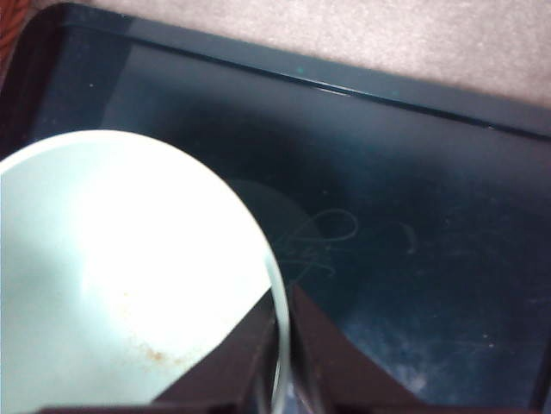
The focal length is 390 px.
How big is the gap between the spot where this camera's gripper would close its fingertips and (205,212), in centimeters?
4.5

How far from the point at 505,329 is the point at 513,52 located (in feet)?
0.341

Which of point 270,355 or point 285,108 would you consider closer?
point 270,355

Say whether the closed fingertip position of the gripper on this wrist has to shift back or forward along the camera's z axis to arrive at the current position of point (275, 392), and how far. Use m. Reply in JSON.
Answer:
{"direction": "back", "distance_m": 0.027}

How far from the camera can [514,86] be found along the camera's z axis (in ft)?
0.486

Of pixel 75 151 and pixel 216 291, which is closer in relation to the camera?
pixel 75 151

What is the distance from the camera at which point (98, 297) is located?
0.511 feet

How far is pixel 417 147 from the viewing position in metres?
0.151

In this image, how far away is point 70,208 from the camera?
5.51 inches

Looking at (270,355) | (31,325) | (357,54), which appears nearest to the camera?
(270,355)

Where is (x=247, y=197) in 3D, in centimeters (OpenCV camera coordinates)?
(-1.5, -0.3, 16.3)

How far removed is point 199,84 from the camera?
0.172 meters

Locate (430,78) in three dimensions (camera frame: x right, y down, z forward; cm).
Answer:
(5.9, -5.0, 15.5)

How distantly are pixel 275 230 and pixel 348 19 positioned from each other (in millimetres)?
94

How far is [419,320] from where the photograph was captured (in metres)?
0.145

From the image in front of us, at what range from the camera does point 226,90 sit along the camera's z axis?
16.9cm

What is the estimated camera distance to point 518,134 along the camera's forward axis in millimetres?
143

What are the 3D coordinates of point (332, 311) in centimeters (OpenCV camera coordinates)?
(2.0, 4.1, 15.2)

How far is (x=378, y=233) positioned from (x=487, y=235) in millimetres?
39

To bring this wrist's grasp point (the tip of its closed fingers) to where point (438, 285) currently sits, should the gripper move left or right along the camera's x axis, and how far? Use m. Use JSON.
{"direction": "right", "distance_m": 0.057}

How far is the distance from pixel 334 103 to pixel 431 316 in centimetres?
9.1

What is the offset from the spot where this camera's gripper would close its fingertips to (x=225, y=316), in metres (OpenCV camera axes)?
(-0.023, 0.013, 0.026)

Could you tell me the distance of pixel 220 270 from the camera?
0.491 ft

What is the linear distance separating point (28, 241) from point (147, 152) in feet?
0.202

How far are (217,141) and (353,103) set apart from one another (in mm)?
60

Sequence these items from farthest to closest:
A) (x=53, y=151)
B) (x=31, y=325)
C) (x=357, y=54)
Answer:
(x=357, y=54) > (x=31, y=325) > (x=53, y=151)

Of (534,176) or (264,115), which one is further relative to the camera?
(264,115)
